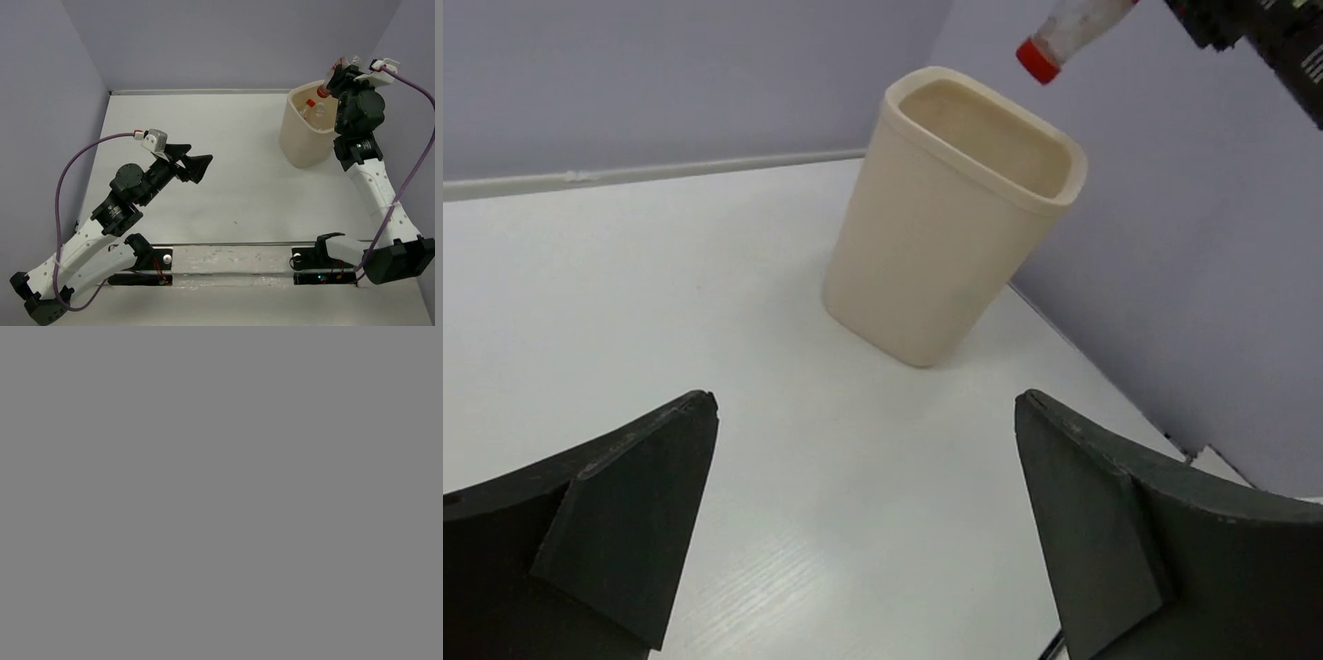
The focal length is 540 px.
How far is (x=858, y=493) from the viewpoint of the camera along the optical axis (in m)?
0.51

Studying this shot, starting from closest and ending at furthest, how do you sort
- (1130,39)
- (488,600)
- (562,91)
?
(488,600) → (562,91) → (1130,39)

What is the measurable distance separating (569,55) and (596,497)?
2.149ft

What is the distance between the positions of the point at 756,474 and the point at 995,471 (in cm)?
26.2

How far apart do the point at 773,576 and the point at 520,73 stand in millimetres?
567

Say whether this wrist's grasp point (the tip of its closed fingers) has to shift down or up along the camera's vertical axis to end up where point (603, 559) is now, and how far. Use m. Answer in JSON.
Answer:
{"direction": "down", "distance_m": 0.021}

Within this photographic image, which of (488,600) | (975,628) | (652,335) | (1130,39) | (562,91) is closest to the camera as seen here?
(488,600)

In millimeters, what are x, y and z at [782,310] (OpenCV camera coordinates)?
(-123, -32, 630)

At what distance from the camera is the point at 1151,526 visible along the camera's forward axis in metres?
0.07

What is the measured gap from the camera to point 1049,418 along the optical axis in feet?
0.39

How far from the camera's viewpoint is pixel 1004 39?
31.89 inches

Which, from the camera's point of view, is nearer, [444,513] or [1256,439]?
[444,513]

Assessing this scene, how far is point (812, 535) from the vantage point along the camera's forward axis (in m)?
0.47

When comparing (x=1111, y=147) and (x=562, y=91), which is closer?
(x=562, y=91)

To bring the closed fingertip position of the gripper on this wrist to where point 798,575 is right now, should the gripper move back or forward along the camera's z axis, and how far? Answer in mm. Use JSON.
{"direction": "forward", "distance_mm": 288}

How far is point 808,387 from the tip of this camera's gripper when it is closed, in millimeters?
429

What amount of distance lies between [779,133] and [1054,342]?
53.3cm

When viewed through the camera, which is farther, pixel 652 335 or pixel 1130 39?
pixel 1130 39

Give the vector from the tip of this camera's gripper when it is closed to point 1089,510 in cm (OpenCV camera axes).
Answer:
(4.2, 1.5, -5.3)

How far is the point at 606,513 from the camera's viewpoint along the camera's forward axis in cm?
9.2

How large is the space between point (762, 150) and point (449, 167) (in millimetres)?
402

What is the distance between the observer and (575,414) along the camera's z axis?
0.45 metres

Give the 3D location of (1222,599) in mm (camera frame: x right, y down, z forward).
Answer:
(38, 30, 60)

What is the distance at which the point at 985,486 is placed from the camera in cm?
57.2

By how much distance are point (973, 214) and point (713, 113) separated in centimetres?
44.8

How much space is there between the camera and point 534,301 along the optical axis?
0.51 metres

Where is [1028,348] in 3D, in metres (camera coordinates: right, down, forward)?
(0.201, 0.015, 0.766)
